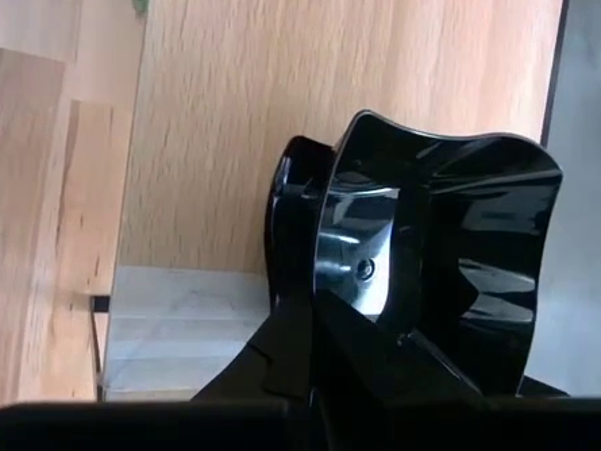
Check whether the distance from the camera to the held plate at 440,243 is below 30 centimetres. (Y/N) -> Y.
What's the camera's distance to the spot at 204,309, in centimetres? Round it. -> 16 centimetres, roughly.
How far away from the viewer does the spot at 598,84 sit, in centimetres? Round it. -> Estimated at 186 centimetres.
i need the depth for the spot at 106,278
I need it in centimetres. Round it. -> About 28 centimetres from the camera.
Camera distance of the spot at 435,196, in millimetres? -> Roughly 152 millimetres.
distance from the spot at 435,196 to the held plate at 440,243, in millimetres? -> It comes to 16 millimetres.
